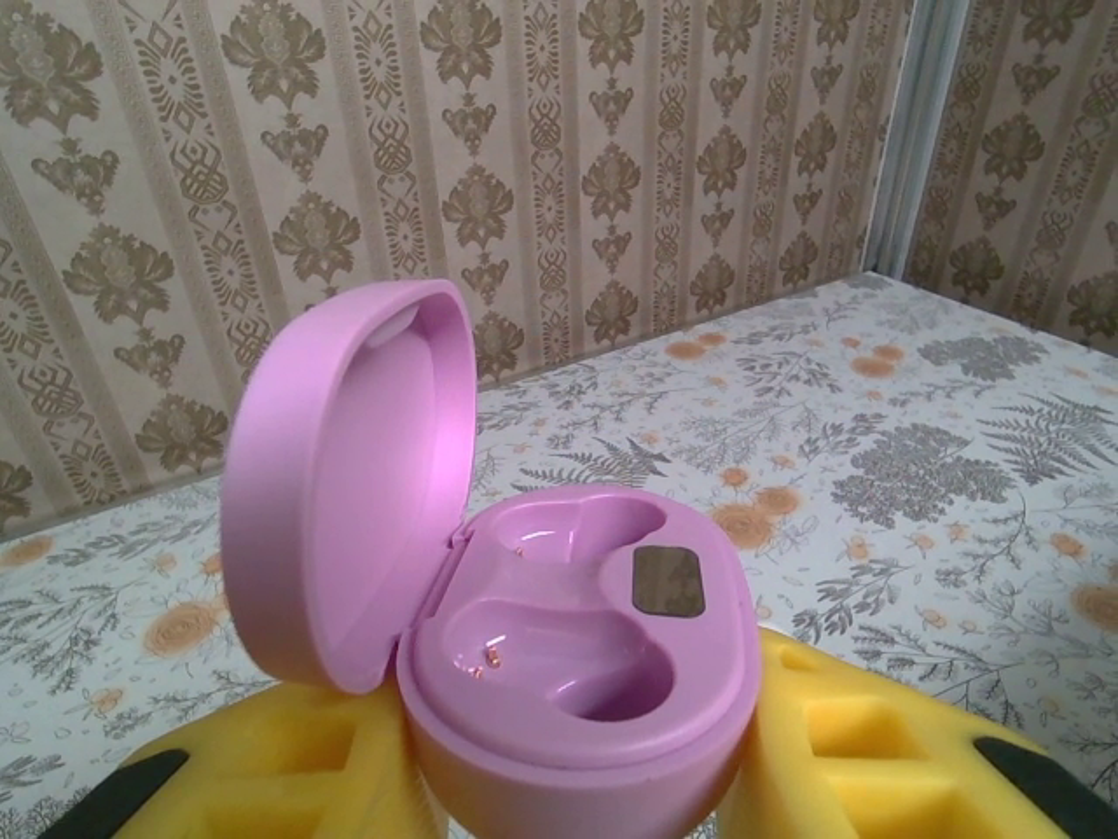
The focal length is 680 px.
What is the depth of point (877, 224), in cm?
88.8
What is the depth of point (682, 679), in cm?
6.6
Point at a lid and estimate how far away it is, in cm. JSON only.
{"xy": [351, 444], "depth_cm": 8.2}
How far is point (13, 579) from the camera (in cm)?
45.3
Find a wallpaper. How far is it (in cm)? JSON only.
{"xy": [1015, 240], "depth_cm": 77.1}
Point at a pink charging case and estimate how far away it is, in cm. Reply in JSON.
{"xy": [568, 638], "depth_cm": 7.7}
